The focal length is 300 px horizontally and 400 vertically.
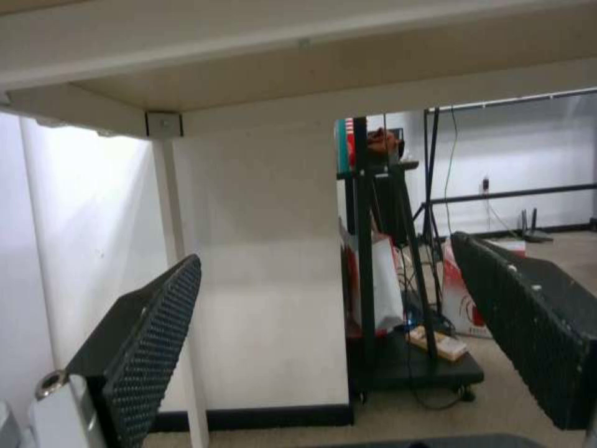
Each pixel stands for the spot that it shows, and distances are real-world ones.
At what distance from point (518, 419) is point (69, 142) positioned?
4.669 ft

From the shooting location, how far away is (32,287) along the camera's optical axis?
85.1 cm

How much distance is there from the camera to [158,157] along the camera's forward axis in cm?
73.5

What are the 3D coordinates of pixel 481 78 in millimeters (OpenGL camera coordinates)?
(399, 253, -666)

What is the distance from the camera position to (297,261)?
86.0 cm

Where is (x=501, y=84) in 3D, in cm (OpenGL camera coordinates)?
(44.6, 24.3, -66.9)

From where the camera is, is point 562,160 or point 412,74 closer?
point 412,74

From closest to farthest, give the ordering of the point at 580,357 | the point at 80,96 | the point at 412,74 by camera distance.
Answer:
the point at 580,357 → the point at 80,96 → the point at 412,74

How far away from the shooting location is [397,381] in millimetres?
943

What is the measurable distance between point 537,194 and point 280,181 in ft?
9.572

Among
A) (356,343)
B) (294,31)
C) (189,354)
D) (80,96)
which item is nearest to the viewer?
(294,31)

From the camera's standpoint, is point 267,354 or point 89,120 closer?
point 89,120

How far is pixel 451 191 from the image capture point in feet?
9.372

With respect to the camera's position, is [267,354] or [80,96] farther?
[267,354]

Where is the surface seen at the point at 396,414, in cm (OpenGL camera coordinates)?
(29.1, -42.0, -92.1)

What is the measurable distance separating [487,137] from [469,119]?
0.683 ft

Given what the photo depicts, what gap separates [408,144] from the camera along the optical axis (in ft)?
9.098

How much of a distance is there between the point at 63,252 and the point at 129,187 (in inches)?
10.67

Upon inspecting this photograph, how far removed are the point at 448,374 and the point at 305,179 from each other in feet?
2.066

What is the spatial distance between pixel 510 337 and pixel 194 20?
287mm

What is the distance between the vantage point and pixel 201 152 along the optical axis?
0.844 metres

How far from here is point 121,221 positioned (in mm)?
887

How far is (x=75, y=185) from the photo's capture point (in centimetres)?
88.5
